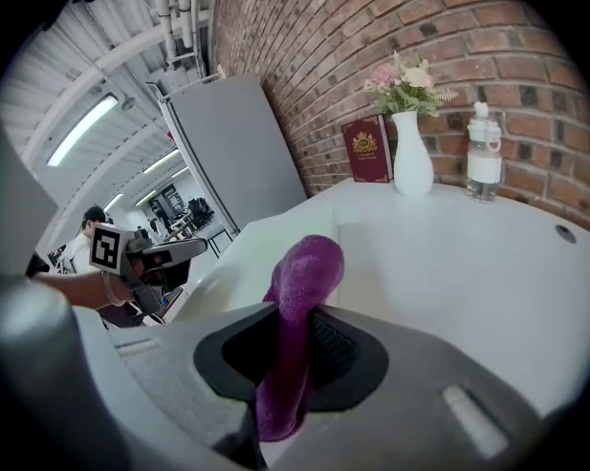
Input: What is the depth value of point (422,265), in inches?
Output: I'd say 6.6 in.
Input: What is the depth value of point (288,329), in inches?
Output: I'd say 3.5 in.
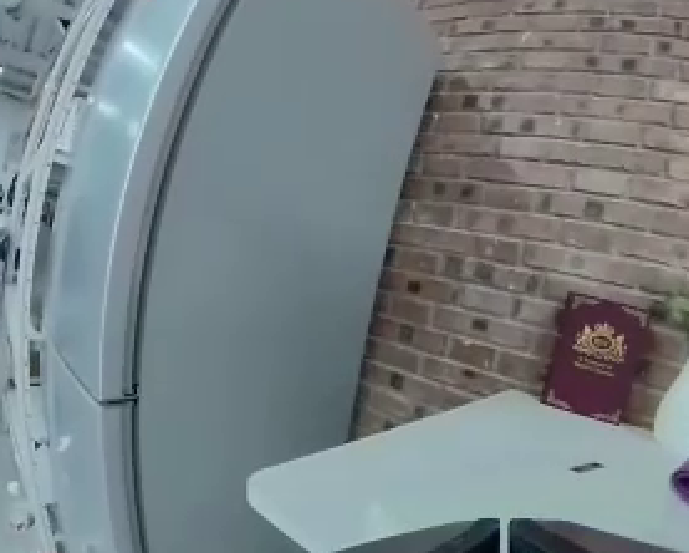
Input: What is the depth value of point (264,285), in inches?
Output: I'd say 26.1 in.
Input: What is the depth value of point (623,357), in inches?
Output: I'd say 20.4 in.
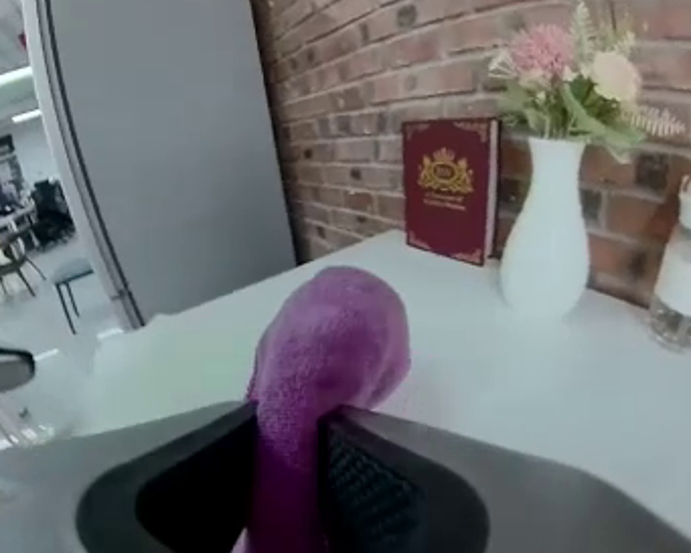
Input: What is the depth value of point (116,286), in inches?
Output: I'd say 24.3 in.
Input: What is the depth value of point (157,229), in inches?
Output: I'd say 25.4 in.
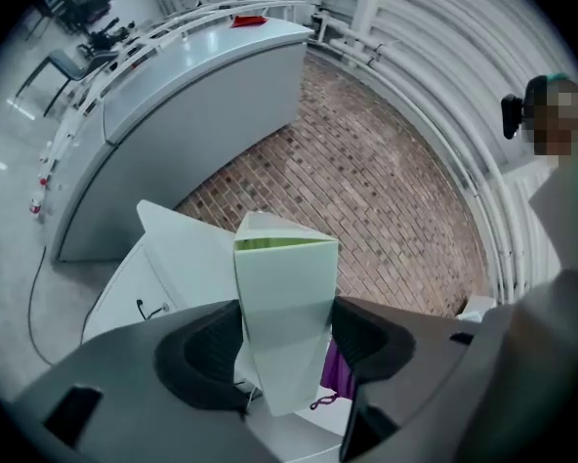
Input: What is the depth value of point (321,224), in inches?
Output: I'd say 32.9 in.
Input: What is the depth value of point (207,312), in inches?
Output: I'd say 2.6 in.
